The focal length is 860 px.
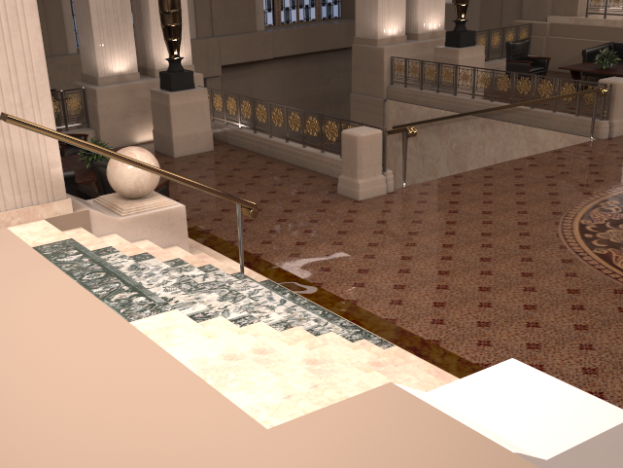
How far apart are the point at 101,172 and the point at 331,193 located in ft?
10.0

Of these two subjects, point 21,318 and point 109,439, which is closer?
point 109,439

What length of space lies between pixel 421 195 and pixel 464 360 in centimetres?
455

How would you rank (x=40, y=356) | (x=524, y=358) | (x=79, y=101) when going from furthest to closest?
(x=79, y=101) → (x=524, y=358) → (x=40, y=356)

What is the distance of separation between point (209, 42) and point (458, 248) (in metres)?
14.6

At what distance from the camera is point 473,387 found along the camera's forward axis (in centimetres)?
463

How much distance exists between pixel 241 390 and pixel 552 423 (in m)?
1.57

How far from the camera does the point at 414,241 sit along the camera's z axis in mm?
9349

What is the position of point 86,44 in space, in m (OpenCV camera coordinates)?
(-3.64, -3.04, 14.12)

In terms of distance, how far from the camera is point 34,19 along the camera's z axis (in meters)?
6.90

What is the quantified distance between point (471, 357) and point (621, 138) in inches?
310

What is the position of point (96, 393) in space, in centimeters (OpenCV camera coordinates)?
(-112, 83, 435)

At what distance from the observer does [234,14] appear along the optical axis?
2279 cm

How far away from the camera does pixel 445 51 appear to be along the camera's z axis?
16.6 m

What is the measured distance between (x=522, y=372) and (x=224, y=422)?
176 centimetres

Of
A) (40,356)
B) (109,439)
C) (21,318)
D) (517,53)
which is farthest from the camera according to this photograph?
(517,53)

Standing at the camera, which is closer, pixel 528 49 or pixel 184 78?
pixel 184 78

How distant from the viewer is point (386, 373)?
558 cm

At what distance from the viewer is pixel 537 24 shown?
19702 mm

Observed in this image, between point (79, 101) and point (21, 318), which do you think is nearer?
point (21, 318)

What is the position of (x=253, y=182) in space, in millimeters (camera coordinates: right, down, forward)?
(-802, -692, 11844)

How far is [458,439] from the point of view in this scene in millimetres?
3864

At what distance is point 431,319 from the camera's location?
7431 mm
